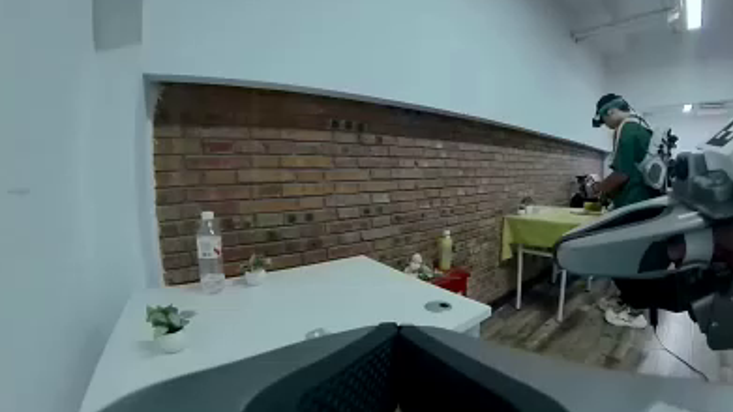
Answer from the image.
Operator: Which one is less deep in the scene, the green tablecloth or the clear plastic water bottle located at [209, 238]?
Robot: clear plastic water bottle
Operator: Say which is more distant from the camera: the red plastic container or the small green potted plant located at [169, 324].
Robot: red plastic container
